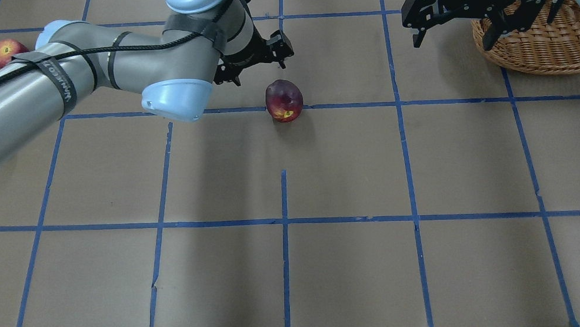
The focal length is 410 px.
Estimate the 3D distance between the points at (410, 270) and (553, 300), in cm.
24.2
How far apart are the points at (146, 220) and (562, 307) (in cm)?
75.6
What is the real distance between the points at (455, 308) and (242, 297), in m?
0.37
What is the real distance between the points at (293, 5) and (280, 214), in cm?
49.8
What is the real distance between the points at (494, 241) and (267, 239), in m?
0.41
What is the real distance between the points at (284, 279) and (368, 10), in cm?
62.9
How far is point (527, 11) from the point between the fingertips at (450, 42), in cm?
10.0
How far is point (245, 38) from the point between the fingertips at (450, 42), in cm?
28.5
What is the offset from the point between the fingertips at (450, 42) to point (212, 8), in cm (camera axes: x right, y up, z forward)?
-31.4, 3.0, -6.0
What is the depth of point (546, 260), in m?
0.73
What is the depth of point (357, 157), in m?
0.83
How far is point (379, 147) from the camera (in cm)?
83.7
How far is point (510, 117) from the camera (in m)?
0.84
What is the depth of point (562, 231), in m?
0.75
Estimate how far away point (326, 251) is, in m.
0.76
